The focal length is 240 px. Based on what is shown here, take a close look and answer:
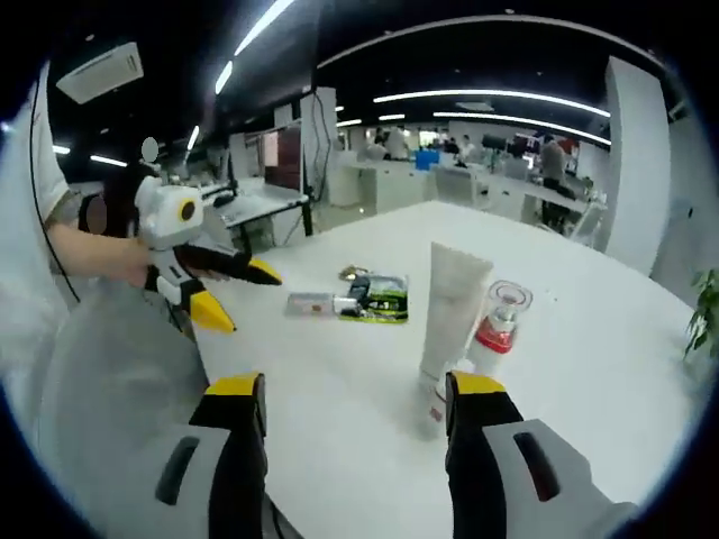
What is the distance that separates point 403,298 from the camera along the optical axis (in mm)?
448

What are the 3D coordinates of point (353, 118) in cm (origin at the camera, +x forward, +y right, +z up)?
(476.4, -6.0, 355.5)

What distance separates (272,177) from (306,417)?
2.685ft

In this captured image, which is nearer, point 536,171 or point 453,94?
point 536,171

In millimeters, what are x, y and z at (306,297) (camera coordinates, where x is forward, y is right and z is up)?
(414, -88, -47)

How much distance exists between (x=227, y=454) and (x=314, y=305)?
1.191 ft

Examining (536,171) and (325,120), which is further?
(325,120)

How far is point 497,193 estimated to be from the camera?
1948mm

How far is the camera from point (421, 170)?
264.5 cm

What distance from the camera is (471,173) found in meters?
1.664

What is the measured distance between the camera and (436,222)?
0.854 meters

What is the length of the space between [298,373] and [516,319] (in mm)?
277

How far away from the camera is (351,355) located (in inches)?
13.16

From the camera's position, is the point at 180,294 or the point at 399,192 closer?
the point at 180,294

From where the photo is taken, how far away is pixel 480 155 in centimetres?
443.9

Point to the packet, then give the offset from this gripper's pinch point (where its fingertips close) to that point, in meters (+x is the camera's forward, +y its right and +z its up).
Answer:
(379, 299), offset (0.321, 0.033, 0.000)

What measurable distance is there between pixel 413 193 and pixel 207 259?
264.1 centimetres

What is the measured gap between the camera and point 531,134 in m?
3.374

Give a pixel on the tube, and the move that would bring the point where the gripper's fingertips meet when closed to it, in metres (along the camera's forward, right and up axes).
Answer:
(455, 307), offset (0.074, 0.079, 0.022)

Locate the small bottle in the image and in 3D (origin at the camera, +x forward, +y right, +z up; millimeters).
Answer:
(435,404), at (186, 73, -124)
